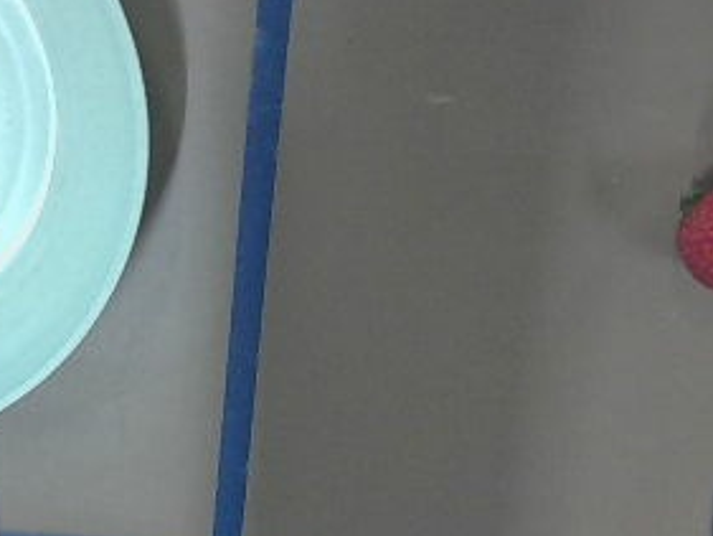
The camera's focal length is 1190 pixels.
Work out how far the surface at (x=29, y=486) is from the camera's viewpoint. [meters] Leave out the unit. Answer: 0.388
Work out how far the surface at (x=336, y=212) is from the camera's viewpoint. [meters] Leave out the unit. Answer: 0.356
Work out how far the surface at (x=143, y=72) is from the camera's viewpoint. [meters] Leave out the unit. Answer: 0.337
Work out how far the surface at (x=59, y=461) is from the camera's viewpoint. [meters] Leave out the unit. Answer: 0.385
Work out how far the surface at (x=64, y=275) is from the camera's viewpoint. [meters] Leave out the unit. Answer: 0.341
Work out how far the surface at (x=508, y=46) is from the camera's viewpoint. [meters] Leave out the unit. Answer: 0.339
